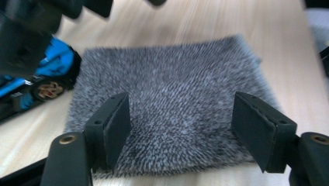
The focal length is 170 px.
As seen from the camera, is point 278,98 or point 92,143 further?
point 278,98

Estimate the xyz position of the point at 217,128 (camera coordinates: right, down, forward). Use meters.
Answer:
(0.036, 0.024, 0.115)

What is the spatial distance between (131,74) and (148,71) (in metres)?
0.017

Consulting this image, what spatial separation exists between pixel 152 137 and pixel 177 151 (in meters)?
0.022

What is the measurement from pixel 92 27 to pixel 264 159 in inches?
8.30

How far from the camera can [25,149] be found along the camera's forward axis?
0.124 m

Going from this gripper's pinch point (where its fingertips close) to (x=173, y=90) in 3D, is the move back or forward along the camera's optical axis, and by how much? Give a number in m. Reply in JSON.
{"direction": "forward", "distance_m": 0.030}

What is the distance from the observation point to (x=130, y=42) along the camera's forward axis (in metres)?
0.188

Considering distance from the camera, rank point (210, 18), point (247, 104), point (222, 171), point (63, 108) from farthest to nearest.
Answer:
point (210, 18) → point (63, 108) → point (222, 171) → point (247, 104)

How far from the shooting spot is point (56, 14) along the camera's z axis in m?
0.087

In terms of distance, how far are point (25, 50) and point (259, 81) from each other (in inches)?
7.18

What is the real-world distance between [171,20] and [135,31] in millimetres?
49

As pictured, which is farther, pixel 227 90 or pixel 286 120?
pixel 227 90

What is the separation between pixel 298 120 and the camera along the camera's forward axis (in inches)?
5.56

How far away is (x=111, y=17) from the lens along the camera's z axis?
0.693ft

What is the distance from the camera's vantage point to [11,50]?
95mm

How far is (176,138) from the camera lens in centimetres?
11.5

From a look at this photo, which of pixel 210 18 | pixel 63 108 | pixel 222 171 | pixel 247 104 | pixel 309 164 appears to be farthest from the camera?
pixel 210 18

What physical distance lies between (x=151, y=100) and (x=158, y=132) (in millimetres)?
31

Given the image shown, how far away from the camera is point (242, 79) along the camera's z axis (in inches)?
6.22

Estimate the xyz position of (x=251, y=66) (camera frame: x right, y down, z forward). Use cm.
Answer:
(8.6, -2.6, 16.7)

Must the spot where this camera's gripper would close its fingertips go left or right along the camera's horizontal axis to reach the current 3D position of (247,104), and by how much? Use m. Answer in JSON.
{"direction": "right", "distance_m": 0.032}

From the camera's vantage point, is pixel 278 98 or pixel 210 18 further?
pixel 210 18

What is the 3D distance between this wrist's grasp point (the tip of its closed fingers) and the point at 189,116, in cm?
1.7

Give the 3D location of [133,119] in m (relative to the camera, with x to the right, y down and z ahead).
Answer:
(-0.023, 0.019, 0.123)

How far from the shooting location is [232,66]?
0.167m

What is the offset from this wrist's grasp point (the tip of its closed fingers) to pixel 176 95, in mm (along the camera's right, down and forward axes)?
(0, -6, 27)
